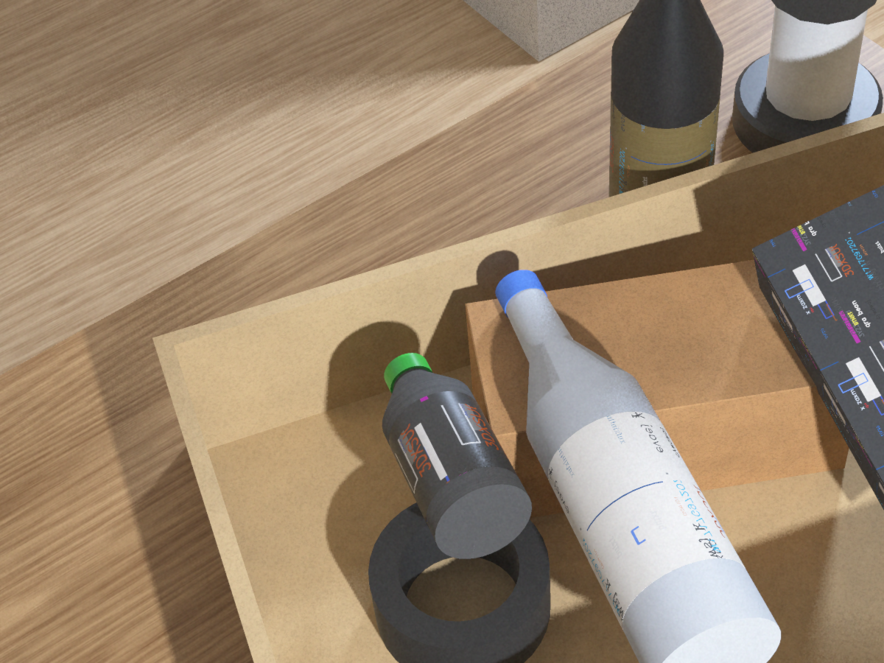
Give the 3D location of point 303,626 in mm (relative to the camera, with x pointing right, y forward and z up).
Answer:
(-89, 1034, -191)

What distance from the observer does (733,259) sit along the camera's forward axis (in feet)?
3.872

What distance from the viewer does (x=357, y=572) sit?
3.470ft

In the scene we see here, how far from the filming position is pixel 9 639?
3.432 feet

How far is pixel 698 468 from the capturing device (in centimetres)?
105.9

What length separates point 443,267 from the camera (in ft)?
3.529

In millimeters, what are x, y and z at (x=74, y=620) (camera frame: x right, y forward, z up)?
(-242, 1052, -190)

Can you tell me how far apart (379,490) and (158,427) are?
173mm

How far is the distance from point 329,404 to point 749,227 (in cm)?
32.9

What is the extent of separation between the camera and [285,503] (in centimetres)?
109.7

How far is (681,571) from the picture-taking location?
33.78 inches

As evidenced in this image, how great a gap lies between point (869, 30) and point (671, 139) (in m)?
1.596

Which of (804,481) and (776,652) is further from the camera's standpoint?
(804,481)

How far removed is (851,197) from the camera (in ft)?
3.853

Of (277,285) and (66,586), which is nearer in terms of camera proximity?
(66,586)

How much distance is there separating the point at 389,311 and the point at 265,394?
10.5cm

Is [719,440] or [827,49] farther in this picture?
[827,49]
